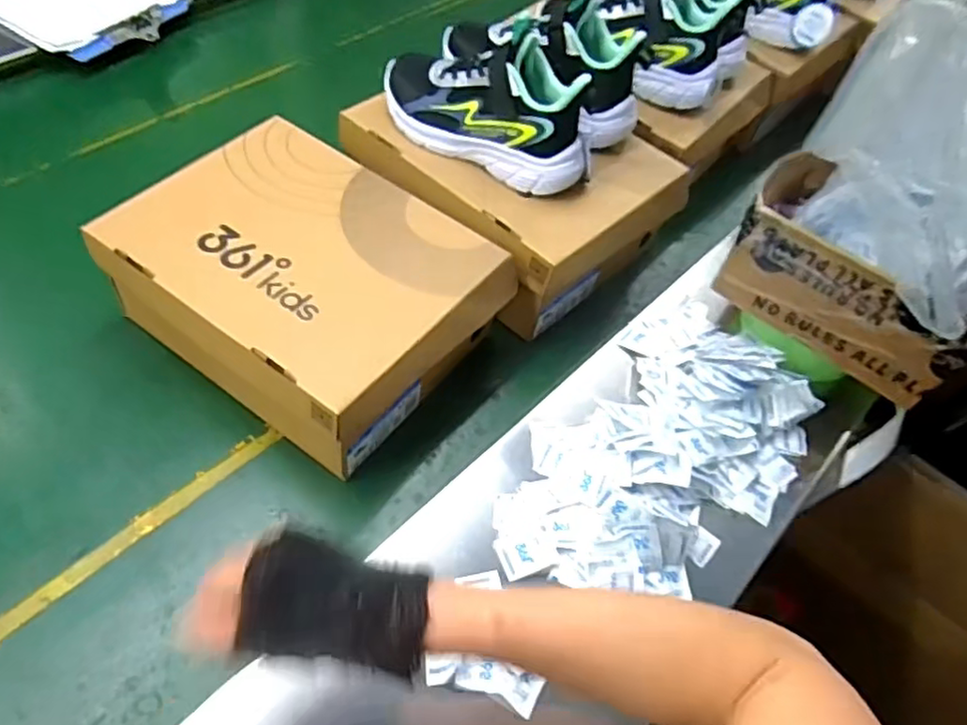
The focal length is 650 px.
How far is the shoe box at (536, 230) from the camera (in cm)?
73.2
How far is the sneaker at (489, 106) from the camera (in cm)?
64.0
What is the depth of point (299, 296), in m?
0.56
